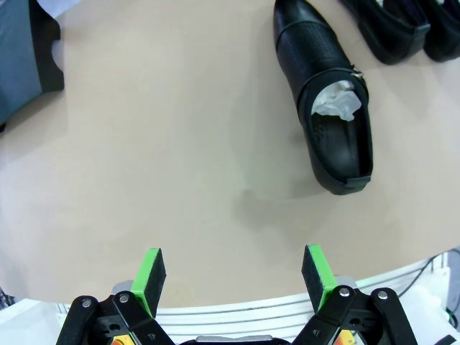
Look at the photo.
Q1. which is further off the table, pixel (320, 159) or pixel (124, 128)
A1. pixel (320, 159)

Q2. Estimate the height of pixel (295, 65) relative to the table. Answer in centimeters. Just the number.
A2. 5.6

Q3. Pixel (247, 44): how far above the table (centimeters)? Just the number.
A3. 0.0

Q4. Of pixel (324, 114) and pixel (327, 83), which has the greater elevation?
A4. pixel (327, 83)

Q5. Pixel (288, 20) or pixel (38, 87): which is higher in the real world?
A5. pixel (38, 87)

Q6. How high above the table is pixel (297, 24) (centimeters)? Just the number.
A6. 4.8

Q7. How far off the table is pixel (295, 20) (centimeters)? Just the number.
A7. 4.6

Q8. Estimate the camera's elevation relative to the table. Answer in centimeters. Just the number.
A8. 34.3

